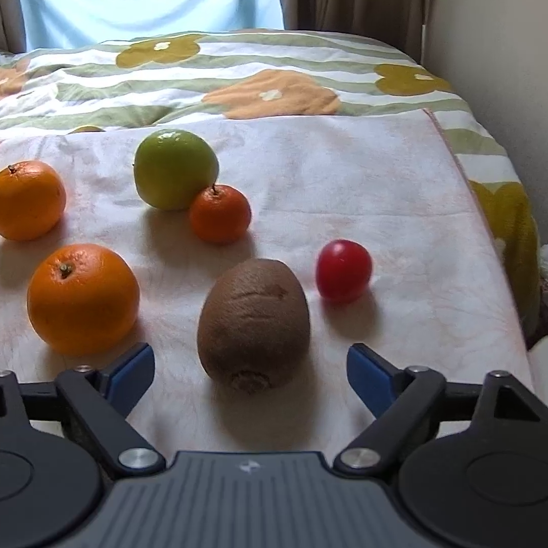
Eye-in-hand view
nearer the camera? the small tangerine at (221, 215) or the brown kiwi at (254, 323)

the brown kiwi

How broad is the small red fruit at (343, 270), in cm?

roughly 2.9 centimetres

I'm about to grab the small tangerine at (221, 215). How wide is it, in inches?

roughly 1.4 inches

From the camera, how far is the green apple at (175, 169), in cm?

roughly 21.8 centimetres

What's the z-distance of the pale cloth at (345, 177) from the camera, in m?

roughly 0.264 metres

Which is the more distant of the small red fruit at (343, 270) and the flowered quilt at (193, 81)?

the flowered quilt

